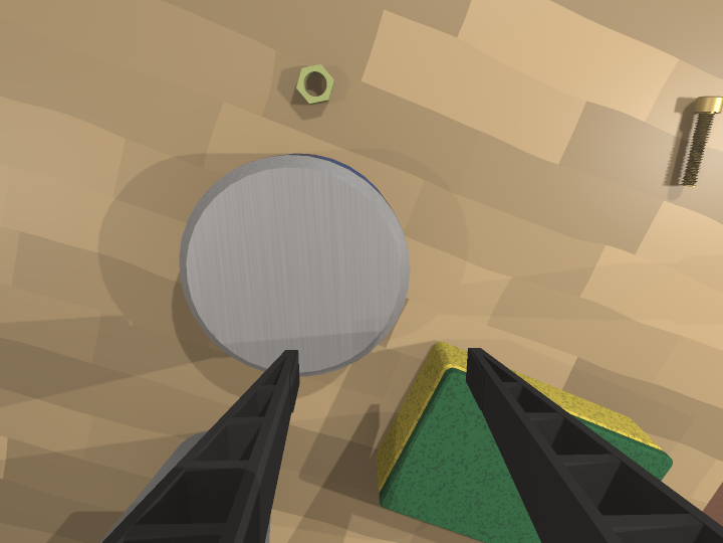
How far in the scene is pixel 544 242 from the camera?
0.196 m

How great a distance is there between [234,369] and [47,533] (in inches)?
5.49

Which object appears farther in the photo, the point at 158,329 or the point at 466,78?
the point at 158,329

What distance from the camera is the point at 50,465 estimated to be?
8.69 inches

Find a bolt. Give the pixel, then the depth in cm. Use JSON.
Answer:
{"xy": [701, 133], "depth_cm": 17.8}

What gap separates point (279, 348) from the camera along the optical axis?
0.168m

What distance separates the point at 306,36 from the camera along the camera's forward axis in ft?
0.562

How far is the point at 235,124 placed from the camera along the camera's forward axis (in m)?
0.179

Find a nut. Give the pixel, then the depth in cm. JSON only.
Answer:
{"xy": [309, 72], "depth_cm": 16.9}

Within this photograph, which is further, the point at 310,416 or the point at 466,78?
the point at 310,416

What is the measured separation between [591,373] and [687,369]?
0.152 feet

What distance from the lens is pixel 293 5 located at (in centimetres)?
16.8

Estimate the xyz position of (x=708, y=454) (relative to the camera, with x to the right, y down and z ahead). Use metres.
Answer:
(0.178, 0.094, 0.229)

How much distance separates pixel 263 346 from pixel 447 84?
0.125 metres

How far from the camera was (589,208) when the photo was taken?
0.192 meters

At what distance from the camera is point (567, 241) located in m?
0.196

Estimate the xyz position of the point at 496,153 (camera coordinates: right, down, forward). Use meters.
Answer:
(0.056, -0.049, 0.185)

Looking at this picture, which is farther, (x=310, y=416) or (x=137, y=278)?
(x=310, y=416)

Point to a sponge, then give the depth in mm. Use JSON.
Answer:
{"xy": [464, 461], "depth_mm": 188}

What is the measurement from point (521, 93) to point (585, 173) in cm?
4.4

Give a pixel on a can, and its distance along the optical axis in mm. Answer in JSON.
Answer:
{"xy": [294, 263], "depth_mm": 160}
